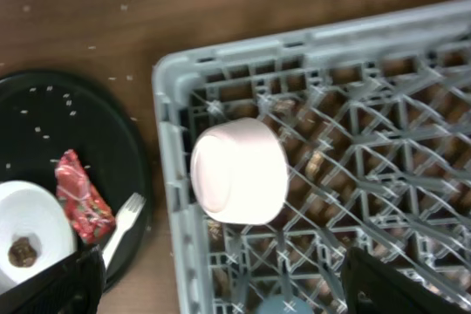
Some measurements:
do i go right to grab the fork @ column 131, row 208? Nope
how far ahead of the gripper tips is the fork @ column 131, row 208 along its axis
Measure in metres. 0.262 metres
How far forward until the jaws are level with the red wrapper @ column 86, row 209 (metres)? 0.265 metres
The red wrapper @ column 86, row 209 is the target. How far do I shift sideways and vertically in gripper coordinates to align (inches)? Left: 7.6 inches, down: 6.6 inches
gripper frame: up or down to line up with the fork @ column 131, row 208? Down
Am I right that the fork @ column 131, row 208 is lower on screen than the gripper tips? Nope
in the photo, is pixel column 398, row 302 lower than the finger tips Yep
